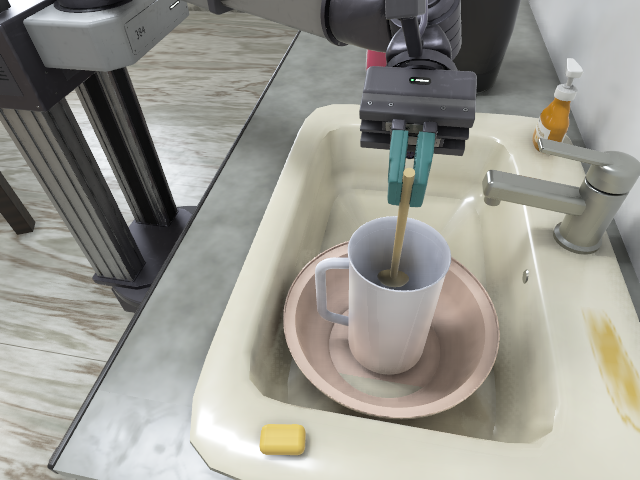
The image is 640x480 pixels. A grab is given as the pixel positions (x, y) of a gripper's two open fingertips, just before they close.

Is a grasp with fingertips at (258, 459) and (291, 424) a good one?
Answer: No

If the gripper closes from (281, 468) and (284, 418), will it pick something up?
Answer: Yes

